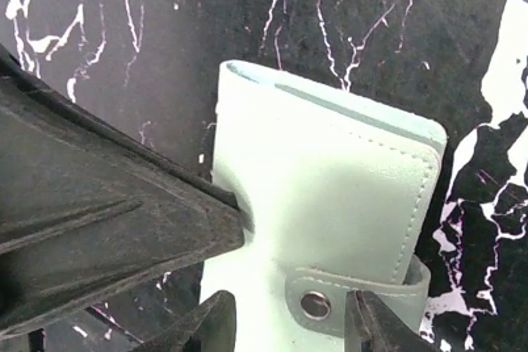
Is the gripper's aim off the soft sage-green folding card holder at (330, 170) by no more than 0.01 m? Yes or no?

No

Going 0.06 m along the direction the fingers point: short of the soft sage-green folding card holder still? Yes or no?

No

